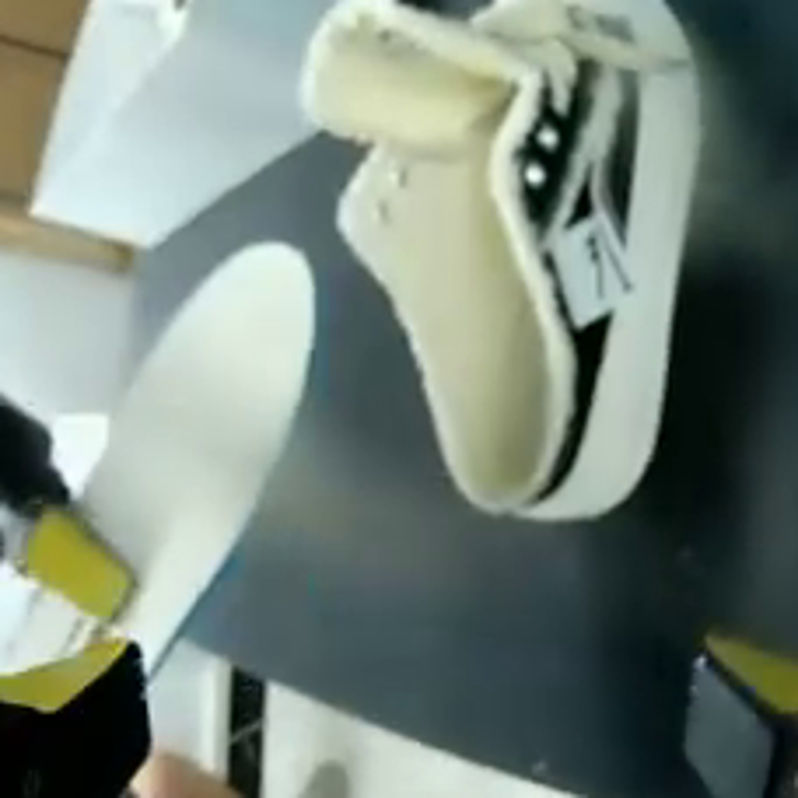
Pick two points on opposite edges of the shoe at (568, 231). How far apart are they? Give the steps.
Real size ≈ 12.6 cm
Endpoints: (377, 279), (686, 203)
Size in the image = sqrt((686 - 377)^2 + (279 - 203)^2) = 318 px
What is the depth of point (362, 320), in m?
0.442
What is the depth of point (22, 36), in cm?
127.9
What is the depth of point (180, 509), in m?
0.234
